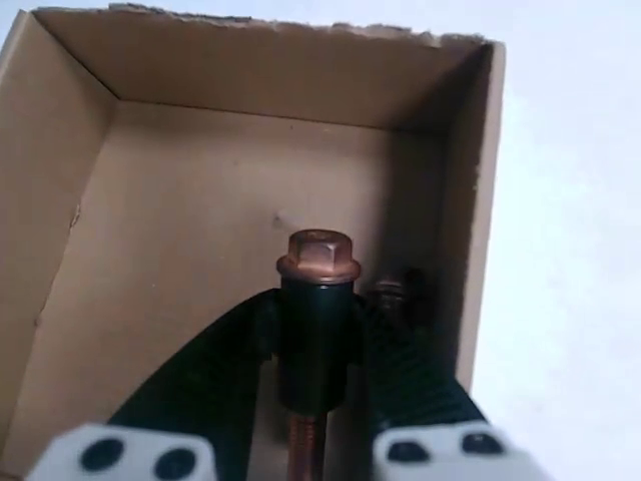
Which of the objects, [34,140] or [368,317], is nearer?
[368,317]

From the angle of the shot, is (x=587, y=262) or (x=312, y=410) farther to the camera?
(x=587, y=262)

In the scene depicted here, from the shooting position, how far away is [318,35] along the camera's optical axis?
0.484 feet

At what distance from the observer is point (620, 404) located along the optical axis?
5.78 inches

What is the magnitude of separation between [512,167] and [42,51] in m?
0.184

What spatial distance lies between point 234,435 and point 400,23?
18.5 centimetres

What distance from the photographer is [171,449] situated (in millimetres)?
73

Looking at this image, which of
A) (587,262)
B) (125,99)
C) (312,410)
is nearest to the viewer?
(312,410)

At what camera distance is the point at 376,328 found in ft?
0.392

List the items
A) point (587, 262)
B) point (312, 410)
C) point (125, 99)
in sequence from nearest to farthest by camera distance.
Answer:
point (312, 410), point (587, 262), point (125, 99)

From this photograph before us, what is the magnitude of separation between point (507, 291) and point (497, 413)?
0.137 ft

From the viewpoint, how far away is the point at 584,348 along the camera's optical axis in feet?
0.504

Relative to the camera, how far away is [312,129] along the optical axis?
19.6 centimetres

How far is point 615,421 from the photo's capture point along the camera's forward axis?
145 millimetres

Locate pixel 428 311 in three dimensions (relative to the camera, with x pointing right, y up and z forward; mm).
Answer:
(36, -25, 163)

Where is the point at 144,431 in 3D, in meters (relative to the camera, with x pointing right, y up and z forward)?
(-0.031, -0.032, 0.077)

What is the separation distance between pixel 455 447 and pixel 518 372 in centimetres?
8.9

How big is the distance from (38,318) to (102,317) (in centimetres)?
2.7

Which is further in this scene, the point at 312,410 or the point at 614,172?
the point at 614,172

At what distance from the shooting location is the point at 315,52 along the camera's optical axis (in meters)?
0.156

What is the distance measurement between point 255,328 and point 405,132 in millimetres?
113

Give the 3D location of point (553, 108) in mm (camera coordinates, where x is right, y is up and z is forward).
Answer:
(90, 53, 182)

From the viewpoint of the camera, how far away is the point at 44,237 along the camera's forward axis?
183 millimetres
